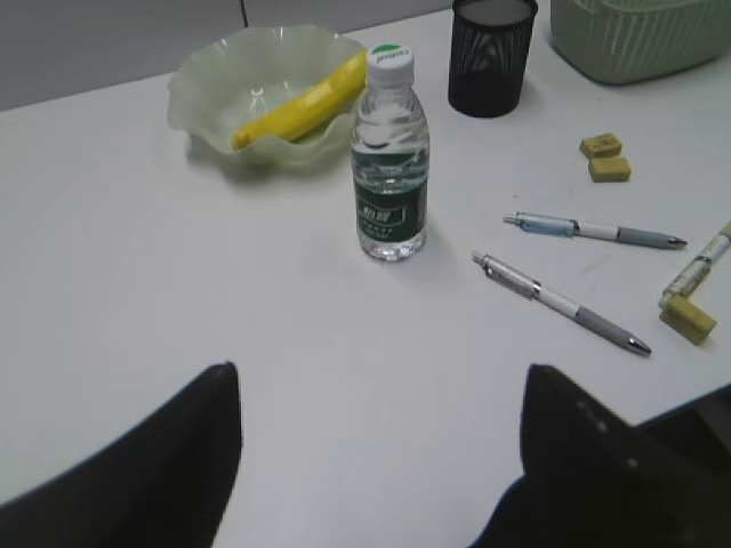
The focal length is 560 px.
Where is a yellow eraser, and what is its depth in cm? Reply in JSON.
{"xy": [687, 319], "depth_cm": 39.7}
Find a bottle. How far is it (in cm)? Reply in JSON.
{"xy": [392, 130], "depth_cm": 37.3}
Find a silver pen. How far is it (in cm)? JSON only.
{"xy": [496, 268], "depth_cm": 44.4}
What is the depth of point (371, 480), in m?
0.35
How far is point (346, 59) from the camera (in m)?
0.59
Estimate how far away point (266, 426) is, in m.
0.37
